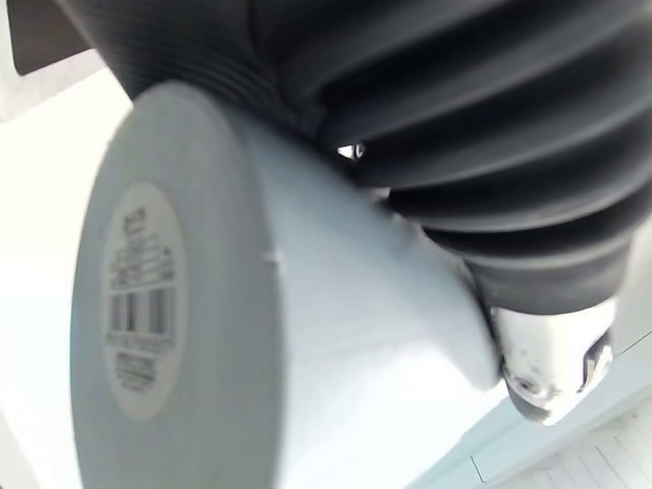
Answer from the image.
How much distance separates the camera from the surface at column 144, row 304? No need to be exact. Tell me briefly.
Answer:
Roughly 7 centimetres from the viewpoint.
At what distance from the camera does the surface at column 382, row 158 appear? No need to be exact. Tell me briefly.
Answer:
Somewhere near 6 centimetres.
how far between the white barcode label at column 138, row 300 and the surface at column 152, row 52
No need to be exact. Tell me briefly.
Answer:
Just about 5 centimetres.
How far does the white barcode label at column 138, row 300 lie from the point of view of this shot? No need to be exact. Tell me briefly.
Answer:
The depth is 7 centimetres.
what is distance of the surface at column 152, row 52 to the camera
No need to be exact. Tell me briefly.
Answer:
Its depth is about 6 centimetres.
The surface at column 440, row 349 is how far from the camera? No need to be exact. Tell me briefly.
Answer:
Maybe 7 centimetres.
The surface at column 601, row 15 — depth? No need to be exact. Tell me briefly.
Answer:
Its depth is about 4 centimetres.
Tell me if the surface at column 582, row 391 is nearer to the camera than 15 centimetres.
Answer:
Yes.
